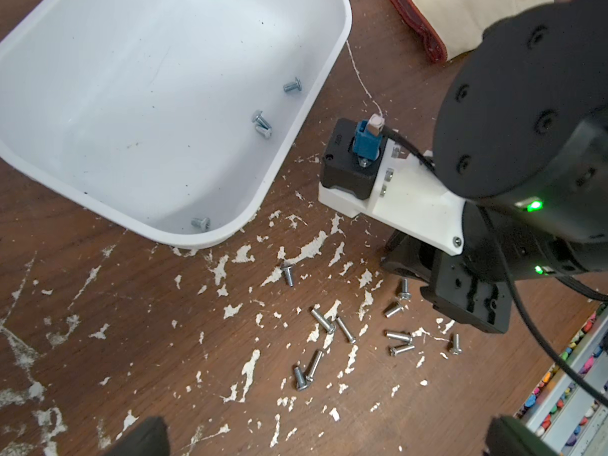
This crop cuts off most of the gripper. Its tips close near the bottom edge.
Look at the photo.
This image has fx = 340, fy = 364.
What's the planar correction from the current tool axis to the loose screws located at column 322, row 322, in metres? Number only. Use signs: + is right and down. (-0.001, 0.084)
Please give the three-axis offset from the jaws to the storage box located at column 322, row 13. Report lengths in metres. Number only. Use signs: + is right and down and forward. (-0.001, -0.121, 0.273)
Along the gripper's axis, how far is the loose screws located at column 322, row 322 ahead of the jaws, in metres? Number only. 0.148
